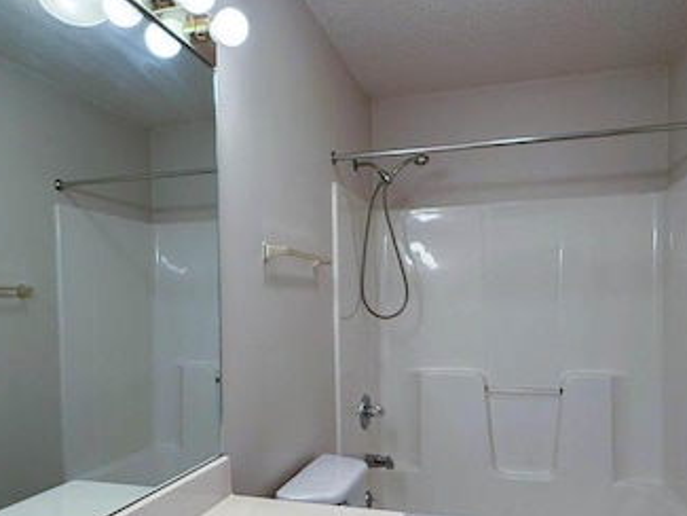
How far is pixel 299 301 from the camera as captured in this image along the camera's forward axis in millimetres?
1879

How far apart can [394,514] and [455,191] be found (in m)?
2.12

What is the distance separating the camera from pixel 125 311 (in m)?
1.14

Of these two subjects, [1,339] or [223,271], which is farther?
[223,271]

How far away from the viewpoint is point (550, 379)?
8.67 feet

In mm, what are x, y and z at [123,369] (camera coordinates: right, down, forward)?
(-499, 262, 1109)

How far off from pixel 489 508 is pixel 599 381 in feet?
2.92

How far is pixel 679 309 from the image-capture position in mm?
2325

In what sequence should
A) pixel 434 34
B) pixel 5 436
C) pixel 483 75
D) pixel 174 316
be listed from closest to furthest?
pixel 5 436
pixel 174 316
pixel 434 34
pixel 483 75

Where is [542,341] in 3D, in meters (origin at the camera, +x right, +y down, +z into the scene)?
(1.09, 0.48, 2.69)

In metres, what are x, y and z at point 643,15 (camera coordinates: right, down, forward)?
(1.26, -0.98, 2.22)

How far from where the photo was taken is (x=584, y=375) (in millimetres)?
2573

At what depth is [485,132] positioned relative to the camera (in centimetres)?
290

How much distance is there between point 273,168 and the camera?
1.74 metres

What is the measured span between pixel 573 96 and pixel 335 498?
242 centimetres

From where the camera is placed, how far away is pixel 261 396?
153 cm

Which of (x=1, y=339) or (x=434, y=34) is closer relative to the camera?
(x=1, y=339)

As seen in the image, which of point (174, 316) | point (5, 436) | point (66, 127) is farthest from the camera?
point (174, 316)

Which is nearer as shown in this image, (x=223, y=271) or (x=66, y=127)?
(x=66, y=127)

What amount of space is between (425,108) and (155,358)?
230 centimetres

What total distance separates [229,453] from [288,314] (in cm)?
58

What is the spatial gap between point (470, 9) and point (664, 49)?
1072 mm

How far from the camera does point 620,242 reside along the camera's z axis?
8.65ft
